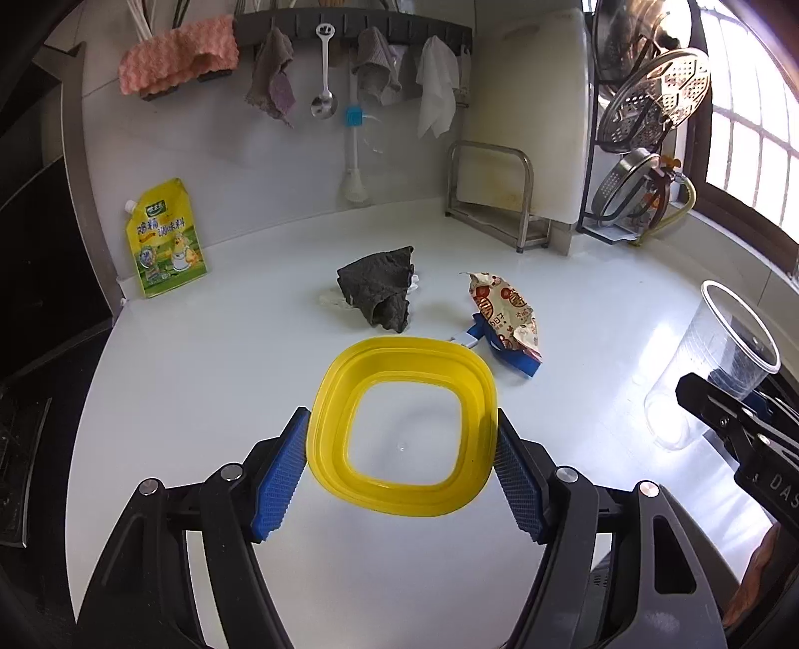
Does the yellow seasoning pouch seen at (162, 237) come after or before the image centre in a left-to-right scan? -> before
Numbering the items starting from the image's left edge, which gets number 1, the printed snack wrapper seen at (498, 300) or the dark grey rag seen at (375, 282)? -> the dark grey rag
